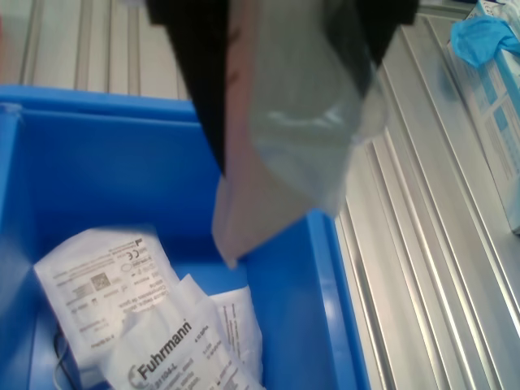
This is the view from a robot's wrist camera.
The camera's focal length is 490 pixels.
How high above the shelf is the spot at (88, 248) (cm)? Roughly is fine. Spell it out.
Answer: four centimetres
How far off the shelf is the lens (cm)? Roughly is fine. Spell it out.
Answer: thirty-one centimetres
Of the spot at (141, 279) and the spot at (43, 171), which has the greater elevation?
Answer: the spot at (43, 171)
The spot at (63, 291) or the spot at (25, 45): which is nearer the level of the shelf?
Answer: the spot at (25, 45)
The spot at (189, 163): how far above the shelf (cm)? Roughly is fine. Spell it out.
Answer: nine centimetres
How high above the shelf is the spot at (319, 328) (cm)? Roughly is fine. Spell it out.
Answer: eleven centimetres
